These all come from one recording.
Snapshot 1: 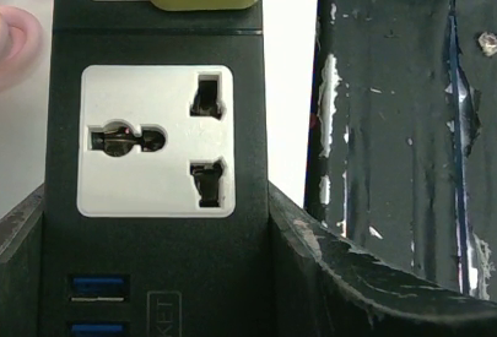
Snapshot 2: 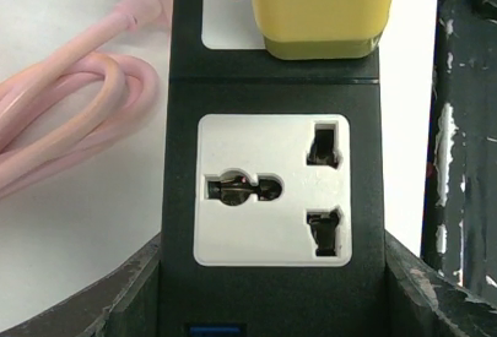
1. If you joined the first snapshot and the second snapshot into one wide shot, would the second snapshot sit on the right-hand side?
no
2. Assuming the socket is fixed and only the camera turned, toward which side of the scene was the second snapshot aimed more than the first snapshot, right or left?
left
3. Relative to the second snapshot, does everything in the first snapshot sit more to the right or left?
left
